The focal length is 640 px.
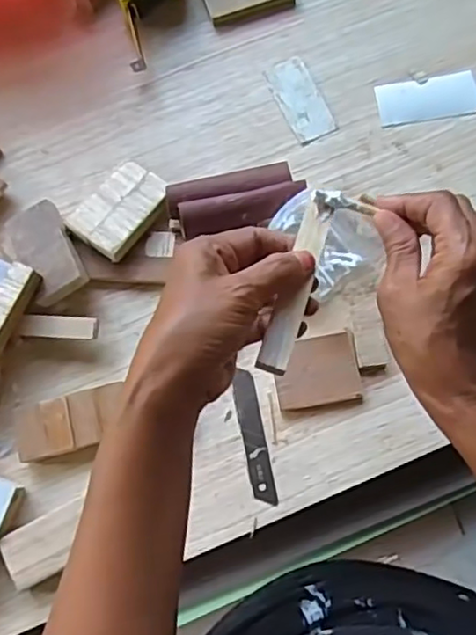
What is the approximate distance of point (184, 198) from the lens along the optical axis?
504 mm

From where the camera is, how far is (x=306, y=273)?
33.9 cm

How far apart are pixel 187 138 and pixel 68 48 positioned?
0.151 metres

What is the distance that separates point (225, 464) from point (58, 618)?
0.205m

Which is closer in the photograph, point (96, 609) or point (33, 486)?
point (96, 609)

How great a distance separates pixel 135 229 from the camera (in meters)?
0.511

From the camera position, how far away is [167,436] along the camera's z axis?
31.0 cm

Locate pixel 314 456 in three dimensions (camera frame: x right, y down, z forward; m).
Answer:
(0.057, 0.104, 0.483)

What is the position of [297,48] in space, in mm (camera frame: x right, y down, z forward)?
(54, -243, 564)

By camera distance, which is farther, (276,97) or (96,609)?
(276,97)

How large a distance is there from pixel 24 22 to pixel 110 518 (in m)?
0.504

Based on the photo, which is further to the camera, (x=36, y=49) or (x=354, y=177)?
(x=36, y=49)

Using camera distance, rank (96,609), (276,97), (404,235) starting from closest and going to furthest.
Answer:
1. (96,609)
2. (404,235)
3. (276,97)

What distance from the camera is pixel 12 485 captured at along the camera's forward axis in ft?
1.567

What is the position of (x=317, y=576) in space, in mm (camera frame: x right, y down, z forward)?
(48, 156, 393)

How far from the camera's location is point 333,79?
553 mm

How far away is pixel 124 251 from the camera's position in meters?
0.511

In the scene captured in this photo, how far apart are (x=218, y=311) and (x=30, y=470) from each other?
10.44 inches

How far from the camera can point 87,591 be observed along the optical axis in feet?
0.958

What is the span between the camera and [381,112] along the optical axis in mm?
541

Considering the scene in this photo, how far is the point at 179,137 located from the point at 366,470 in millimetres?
316

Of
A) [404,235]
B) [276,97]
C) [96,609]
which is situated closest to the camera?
[96,609]

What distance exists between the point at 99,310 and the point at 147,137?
15.9 cm
